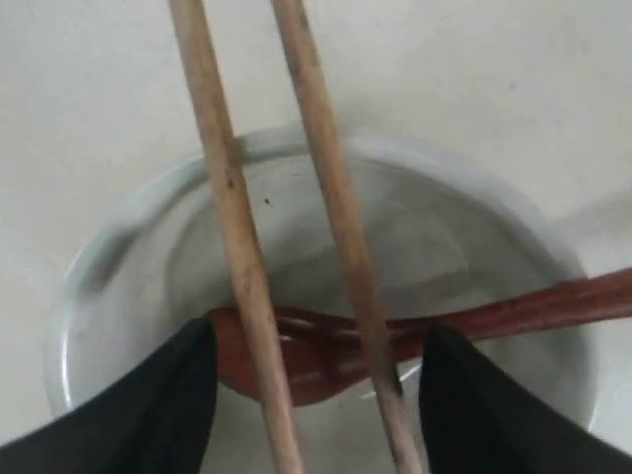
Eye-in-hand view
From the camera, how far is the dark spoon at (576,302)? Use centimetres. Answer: about 11.9 cm
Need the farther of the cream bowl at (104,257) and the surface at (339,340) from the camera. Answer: the surface at (339,340)
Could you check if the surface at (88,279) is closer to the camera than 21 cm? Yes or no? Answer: yes
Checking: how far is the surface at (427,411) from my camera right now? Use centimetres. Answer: about 11.4 cm
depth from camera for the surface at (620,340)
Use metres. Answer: about 0.190 m
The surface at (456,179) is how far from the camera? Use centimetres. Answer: about 11.8 cm
